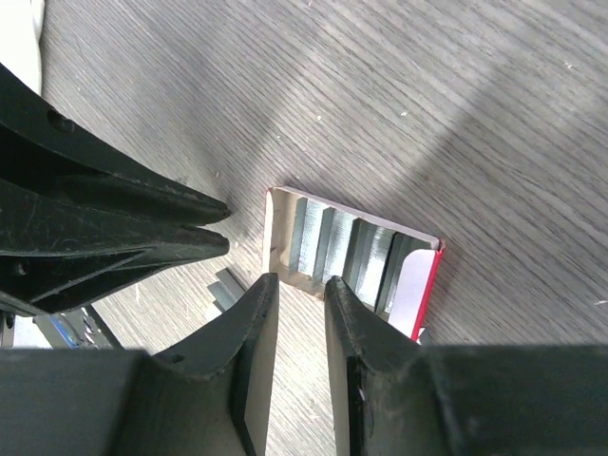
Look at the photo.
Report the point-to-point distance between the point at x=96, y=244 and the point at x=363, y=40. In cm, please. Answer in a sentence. That's roughly 10.8 cm.
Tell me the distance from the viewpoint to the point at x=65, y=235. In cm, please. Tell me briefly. About 12.4 cm.
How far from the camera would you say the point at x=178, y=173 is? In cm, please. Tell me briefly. Estimated at 20.9 cm.
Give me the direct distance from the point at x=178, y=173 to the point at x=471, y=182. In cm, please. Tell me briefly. Looks like 14.3 cm.
